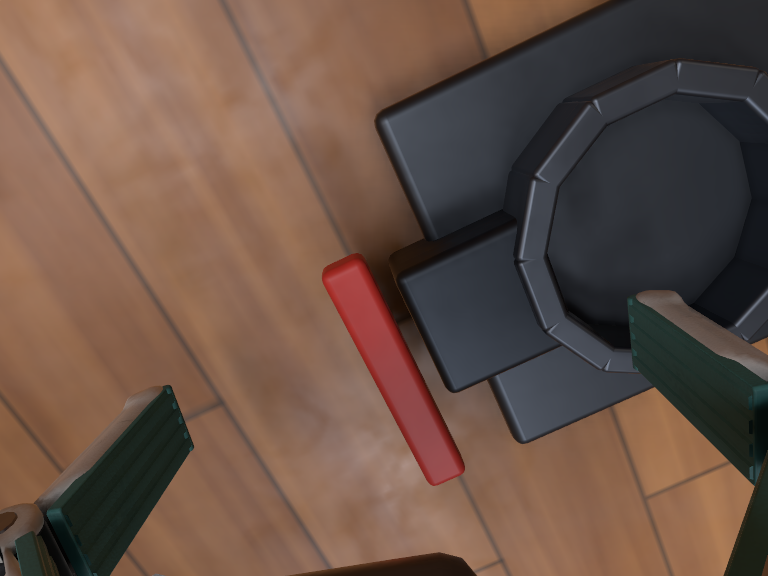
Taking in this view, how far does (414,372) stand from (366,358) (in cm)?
1.7

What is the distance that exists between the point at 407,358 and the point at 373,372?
12mm

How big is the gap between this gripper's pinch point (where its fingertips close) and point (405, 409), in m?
0.017

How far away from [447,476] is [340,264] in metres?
0.087

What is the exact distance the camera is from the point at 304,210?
214mm

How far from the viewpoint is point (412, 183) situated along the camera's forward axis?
201mm

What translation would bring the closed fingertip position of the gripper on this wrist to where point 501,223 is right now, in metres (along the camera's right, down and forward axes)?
(0.038, -0.051, 0.021)

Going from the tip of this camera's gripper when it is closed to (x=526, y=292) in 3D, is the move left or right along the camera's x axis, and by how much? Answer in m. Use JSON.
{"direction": "right", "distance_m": 0.047}

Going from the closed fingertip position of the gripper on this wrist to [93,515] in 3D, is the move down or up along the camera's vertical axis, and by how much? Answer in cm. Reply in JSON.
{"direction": "down", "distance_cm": 2.7}

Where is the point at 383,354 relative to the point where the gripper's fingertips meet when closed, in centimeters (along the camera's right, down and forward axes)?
(-0.5, -0.6, 0.3)

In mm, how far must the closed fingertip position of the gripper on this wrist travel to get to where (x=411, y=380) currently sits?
9

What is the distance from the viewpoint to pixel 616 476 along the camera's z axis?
0.882 ft

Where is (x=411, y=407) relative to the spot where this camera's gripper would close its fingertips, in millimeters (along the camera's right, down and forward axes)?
(5, 13, 10)

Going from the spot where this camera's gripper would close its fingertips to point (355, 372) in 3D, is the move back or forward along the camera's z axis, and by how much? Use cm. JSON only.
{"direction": "forward", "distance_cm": 6.8}

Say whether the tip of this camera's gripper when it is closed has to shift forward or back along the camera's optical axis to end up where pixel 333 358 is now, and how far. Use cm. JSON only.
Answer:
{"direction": "forward", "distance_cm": 6.5}

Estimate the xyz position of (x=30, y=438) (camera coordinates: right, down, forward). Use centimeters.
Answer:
(-15.5, 6.6, 23.4)

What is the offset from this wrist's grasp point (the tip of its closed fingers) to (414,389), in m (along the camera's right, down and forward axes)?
(0.006, 0.006, 0.008)

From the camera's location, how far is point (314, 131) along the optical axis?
0.673ft

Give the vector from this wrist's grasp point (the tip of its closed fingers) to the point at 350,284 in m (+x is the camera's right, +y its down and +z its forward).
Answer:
(-0.015, -0.029, -0.005)

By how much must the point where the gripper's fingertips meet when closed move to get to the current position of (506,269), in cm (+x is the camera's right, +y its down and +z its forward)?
(4.0, -3.4, 2.2)
